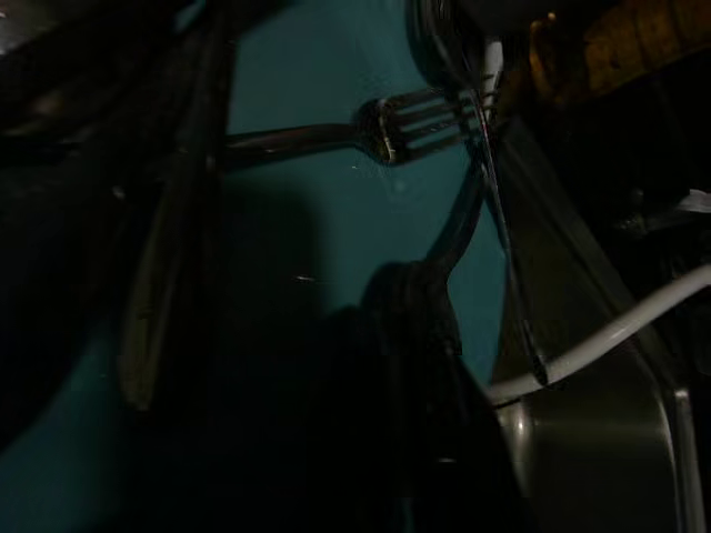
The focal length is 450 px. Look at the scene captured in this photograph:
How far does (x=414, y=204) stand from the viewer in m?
0.14

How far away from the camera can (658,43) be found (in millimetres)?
279

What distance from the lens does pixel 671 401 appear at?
46.7 cm

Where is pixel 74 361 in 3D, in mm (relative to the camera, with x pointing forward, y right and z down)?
(72, -44, 16)

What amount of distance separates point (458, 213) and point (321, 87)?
6.1cm

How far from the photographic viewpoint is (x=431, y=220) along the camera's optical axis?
0.458 feet

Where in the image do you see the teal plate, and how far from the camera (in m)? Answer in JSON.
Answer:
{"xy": [301, 222], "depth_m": 0.106}

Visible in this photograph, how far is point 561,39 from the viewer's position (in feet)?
1.01

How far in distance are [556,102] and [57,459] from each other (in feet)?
1.11

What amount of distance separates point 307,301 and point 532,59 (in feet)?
0.90

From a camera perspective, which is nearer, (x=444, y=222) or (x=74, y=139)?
(x=74, y=139)

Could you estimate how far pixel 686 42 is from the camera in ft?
0.90

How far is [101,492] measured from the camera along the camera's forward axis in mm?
72

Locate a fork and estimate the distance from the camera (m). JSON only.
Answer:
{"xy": [389, 127], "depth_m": 0.135}

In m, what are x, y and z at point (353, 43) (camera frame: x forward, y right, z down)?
(0.128, 0.000, -0.063)

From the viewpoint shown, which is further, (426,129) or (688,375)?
(688,375)

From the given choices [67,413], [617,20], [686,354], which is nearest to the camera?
[67,413]

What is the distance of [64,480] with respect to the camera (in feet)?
0.23
